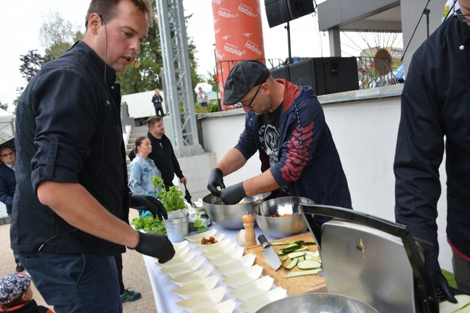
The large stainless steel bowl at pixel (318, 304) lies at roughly 1.23 m from the camera.
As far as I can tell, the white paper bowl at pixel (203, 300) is 1.58 m from the camera.
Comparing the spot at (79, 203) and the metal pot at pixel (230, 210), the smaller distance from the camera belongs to the spot at (79, 203).
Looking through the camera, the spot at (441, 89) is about 1.36 m away.
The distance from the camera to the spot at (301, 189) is 2.19 m.
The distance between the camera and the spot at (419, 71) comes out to 1.39 m.
